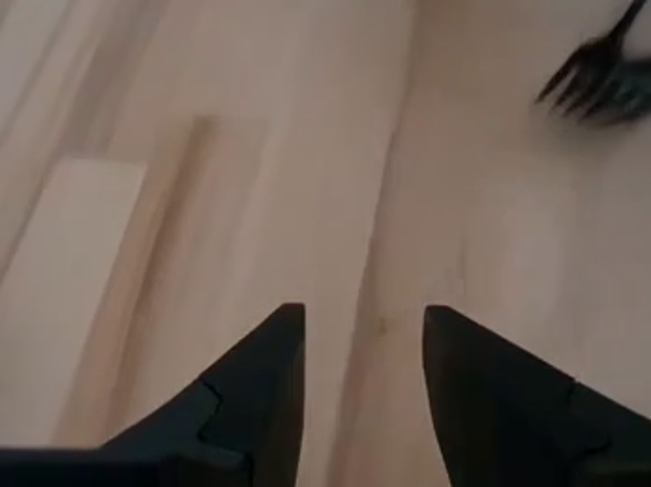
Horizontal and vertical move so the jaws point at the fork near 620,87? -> 0.099 m right and 0.030 m up
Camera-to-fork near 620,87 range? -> 0.219 m
